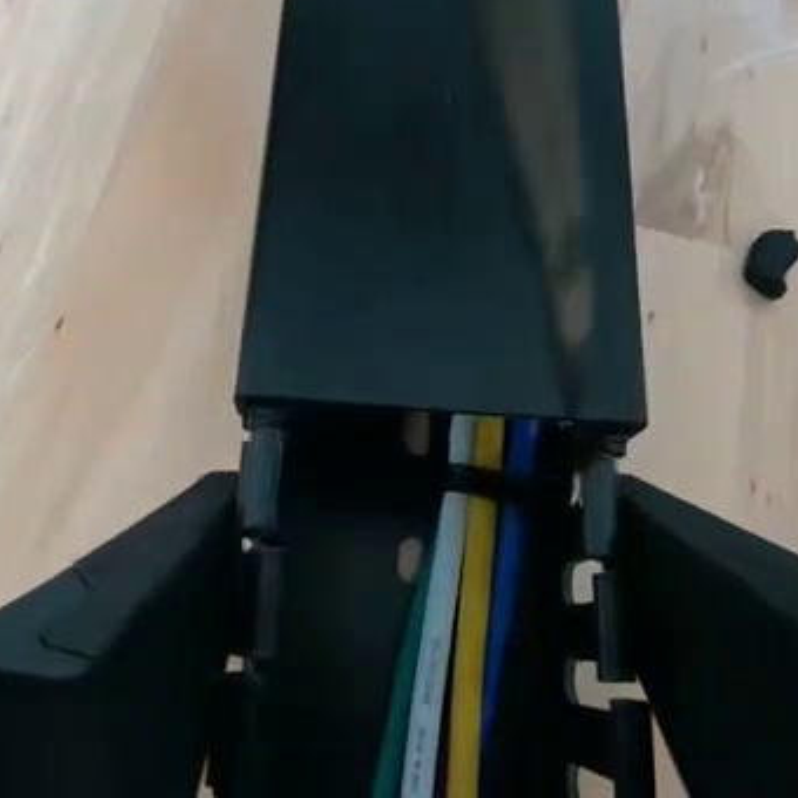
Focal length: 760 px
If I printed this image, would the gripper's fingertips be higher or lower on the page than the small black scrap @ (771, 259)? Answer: lower
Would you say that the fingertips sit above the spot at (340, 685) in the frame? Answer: yes
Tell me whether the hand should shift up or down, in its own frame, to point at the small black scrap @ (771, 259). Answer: up
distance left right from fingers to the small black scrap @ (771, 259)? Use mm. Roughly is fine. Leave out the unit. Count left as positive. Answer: -72
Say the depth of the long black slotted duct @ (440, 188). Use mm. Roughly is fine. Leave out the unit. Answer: 95
